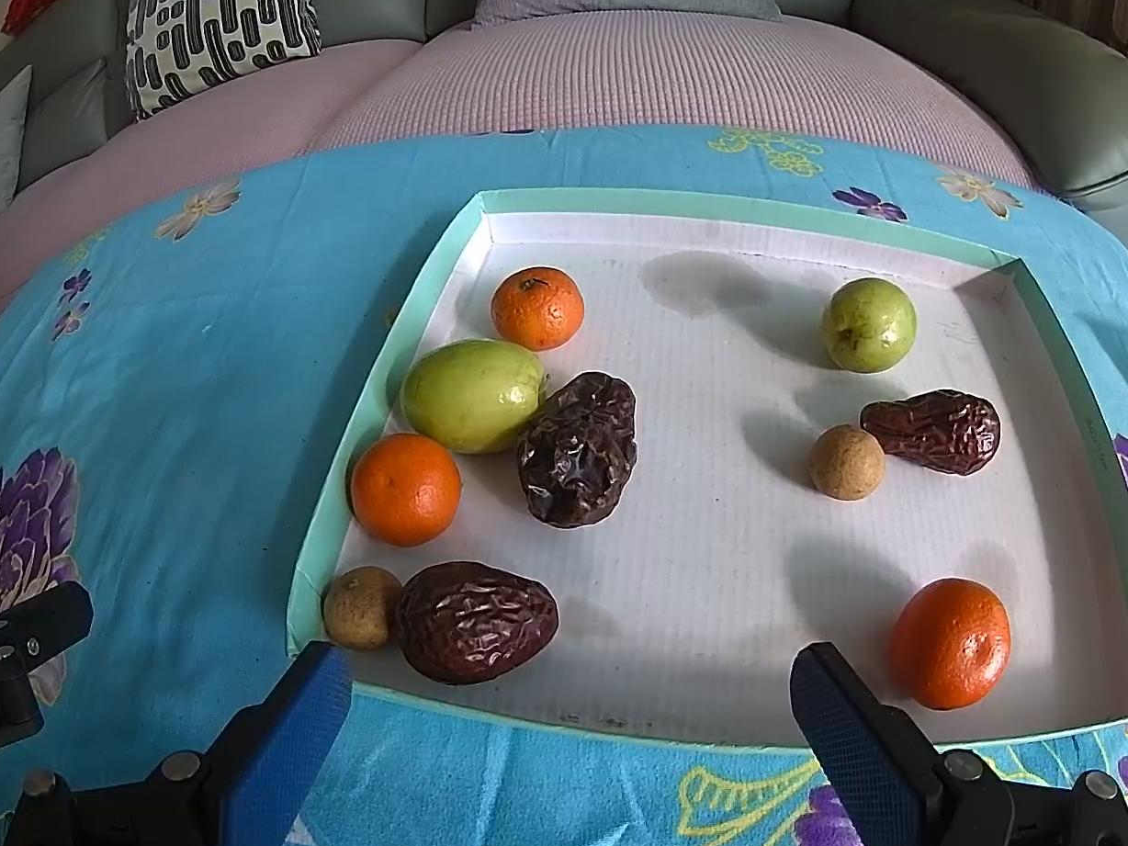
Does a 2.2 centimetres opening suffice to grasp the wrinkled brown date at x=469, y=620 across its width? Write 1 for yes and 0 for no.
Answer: 0
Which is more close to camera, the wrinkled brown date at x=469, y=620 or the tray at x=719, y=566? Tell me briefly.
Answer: Pretty sure it's the wrinkled brown date.
